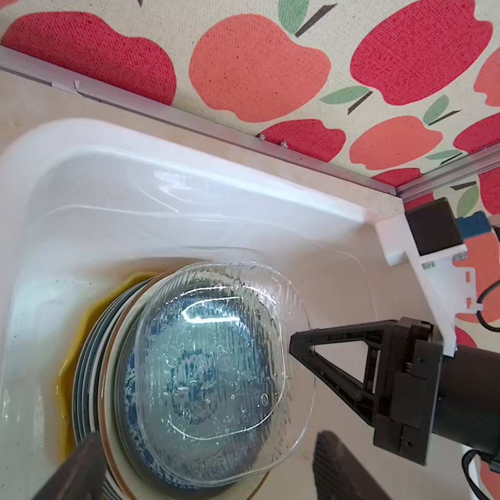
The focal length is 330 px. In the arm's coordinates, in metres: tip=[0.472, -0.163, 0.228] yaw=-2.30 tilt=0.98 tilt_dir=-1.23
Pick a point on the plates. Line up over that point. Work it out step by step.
Plates: pixel (90, 375)
Going straight down, the gripper lands at: (62, 409)
Offset right in the image ~ 0.011 m
Offset up in the image ~ 0.021 m
Image right, in the arm's axes = (cos(yaw), sin(yaw)) = (cos(-2.30), sin(-2.30)) = (-0.666, -0.746)
Image up, in the arm's axes = (-sin(yaw), cos(yaw)) = (0.746, -0.666)
Move = offset right * image right + offset up * image up = 0.011 * (-0.666, -0.746) + 0.021 * (0.746, -0.666) = (0.008, -0.022) m
New position = tip + move = (0.472, -0.163) + (0.008, -0.022) = (0.480, -0.185) m
Length of the move = sqrt(0.008**2 + (-0.022)**2) = 0.023 m
Lined up before the move (within 0.02 m)? 0.023 >= 0.02, so no
